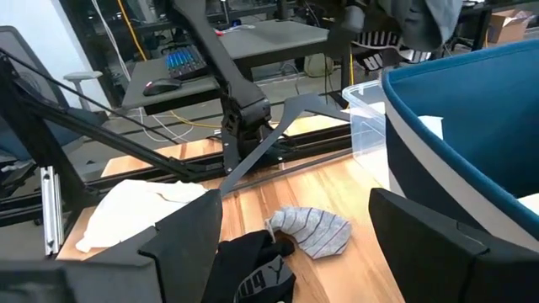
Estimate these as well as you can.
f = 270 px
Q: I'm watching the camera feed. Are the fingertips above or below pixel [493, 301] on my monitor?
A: The fingertips appear above pixel [493, 301] in the photo.
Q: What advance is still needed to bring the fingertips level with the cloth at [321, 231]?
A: About 23.8 centimeters, forward only.
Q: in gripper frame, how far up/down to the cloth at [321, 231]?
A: It's 19.4 centimeters down in the gripper's frame.
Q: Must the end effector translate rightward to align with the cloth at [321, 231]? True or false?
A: true
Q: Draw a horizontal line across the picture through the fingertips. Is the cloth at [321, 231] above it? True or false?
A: False.
